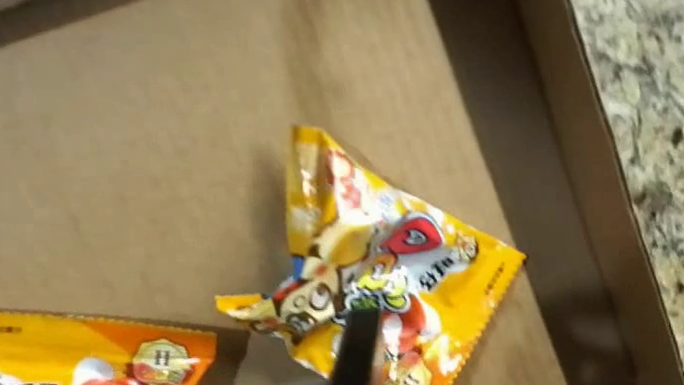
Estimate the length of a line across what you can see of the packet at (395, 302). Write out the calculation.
Actual size ≈ 8.6 cm
Endpoints: (287, 235), (471, 349)
Size in the image = √((471 - 287)² + (349 - 235)²) = 216 px
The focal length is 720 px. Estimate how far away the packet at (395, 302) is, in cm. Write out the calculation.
Depth = focal length × actual size / size in the image = 720 × 8.6 / 216 = 28.7 cm
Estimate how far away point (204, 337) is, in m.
0.273
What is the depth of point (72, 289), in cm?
27.9
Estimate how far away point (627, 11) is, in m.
0.307
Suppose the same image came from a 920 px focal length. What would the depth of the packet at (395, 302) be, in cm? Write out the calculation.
Depth = focal length × actual size / size in the image = 920 × 8.6 / 216 = 36.6 cm
